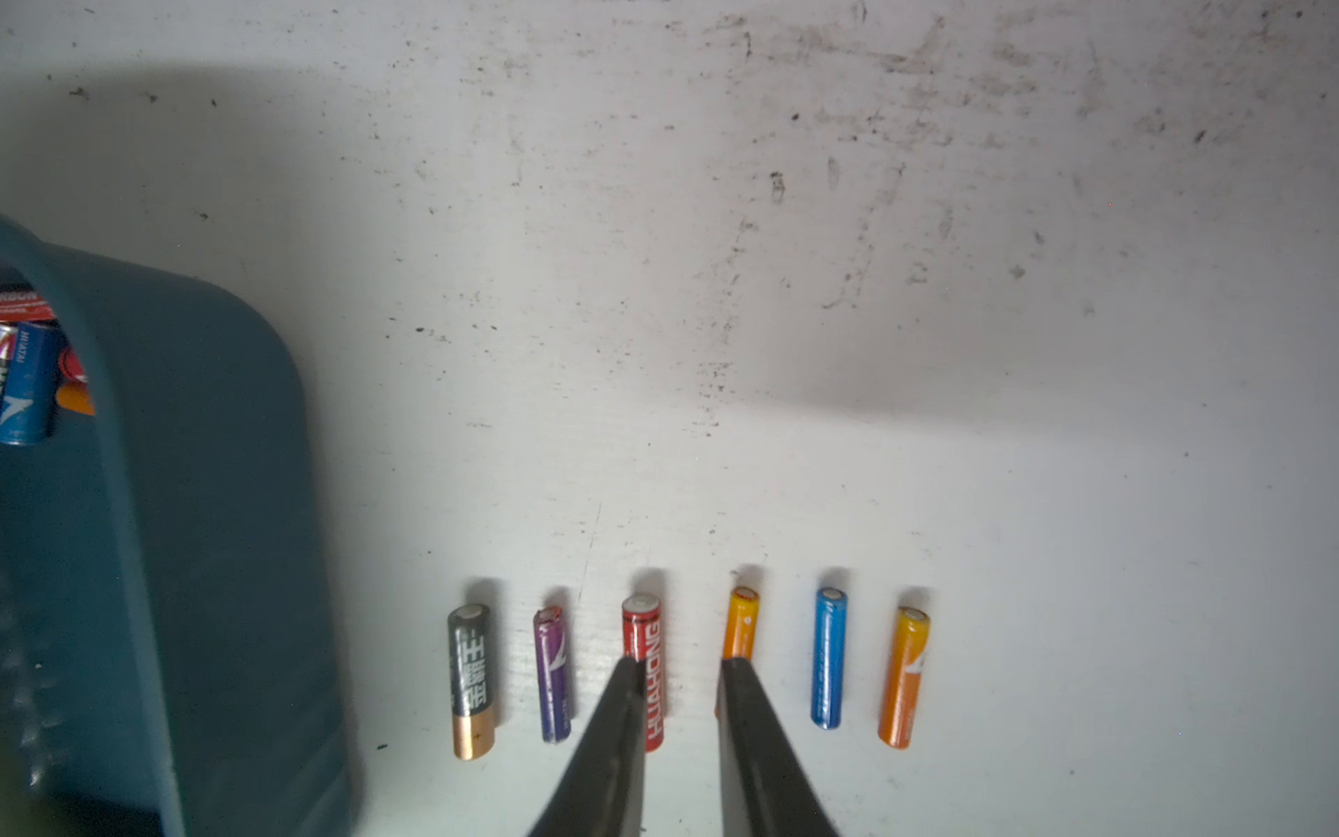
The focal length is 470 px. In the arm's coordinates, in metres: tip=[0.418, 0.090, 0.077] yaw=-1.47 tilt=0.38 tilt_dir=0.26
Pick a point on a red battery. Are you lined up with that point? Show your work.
Red battery: at (639, 605)
Where the gripper would land: (684, 554)
Offset right in the picture ≈ -0.014 m
Offset up in the picture ≈ -0.014 m
Picture right, in the arm's axes = (cos(yaw), sin(yaw)) = (cos(-1.47), sin(-1.47)) = (0.101, -0.995)
Picture up, in the arm's axes = (-sin(yaw), cos(yaw)) = (0.995, 0.101)
Move = offset right × picture right + offset up × picture up = -0.014 × (0.101, -0.995) + (-0.014) × (0.995, 0.101) = (-0.015, 0.013) m
New position = tip + move = (0.418, 0.090) + (-0.015, 0.013) = (0.403, 0.103) m
Distance to move = √((-0.015)² + 0.013²) = 0.01985 m
Lined up (within 0.02 m)? 0.01985 < 0.02, so yes
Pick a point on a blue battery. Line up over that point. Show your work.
Blue battery: at (830, 620)
Where the gripper would land: (684, 554)
Offset right in the picture ≈ 0.049 m
Offset up in the picture ≈ -0.016 m
Picture right, in the arm's axes = (cos(yaw), sin(yaw)) = (cos(-1.47), sin(-1.47)) = (0.101, -0.995)
Picture up, in the arm's axes = (-sin(yaw), cos(yaw)) = (0.995, 0.101)
Move = offset right × picture right + offset up × picture up = 0.049 × (0.101, -0.995) + (-0.016) × (0.995, 0.101) = (-0.011, -0.050) m
New position = tip + move = (0.418, 0.090) + (-0.011, -0.050) = (0.407, 0.040) m
Distance to move = √((-0.011)² + (-0.050)²) = 0.051 m
Lined up before moving (within 0.02 m)? 0.051 ≥ 0.02, so no
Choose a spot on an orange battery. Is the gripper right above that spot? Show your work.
Orange battery: at (913, 623)
Where the gripper would land: (684, 554)
Offset right in the picture ≈ 0.075 m
Offset up in the picture ≈ -0.017 m
Picture right, in the arm's axes = (cos(yaw), sin(yaw)) = (cos(-1.47), sin(-1.47)) = (0.101, -0.995)
Picture up, in the arm's axes = (-sin(yaw), cos(yaw)) = (0.995, 0.101)
Move = offset right × picture right + offset up × picture up = 0.075 × (0.101, -0.995) + (-0.017) × (0.995, 0.101) = (-0.009, -0.076) m
New position = tip + move = (0.418, 0.090) + (-0.009, -0.076) = (0.409, 0.014) m
Distance to move = √((-0.009)² + (-0.076)²) = 0.077 m
Lined up (within 0.02 m)? 0.077 ≥ 0.02, so no
